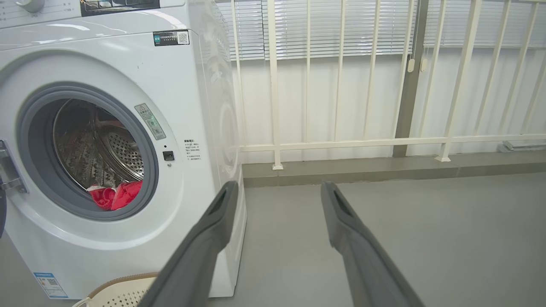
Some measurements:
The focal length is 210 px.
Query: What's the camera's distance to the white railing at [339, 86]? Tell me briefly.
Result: 135cm, roughly.
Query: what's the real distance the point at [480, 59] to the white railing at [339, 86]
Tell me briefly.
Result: 92cm
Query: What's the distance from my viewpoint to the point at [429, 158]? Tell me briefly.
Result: 153cm, roughly.
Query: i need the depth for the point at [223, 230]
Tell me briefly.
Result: Depth: 8cm.
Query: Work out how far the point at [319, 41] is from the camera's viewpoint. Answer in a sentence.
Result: It's 130cm away.
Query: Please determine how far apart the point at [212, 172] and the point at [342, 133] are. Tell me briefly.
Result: Roughly 126cm in a straight line.
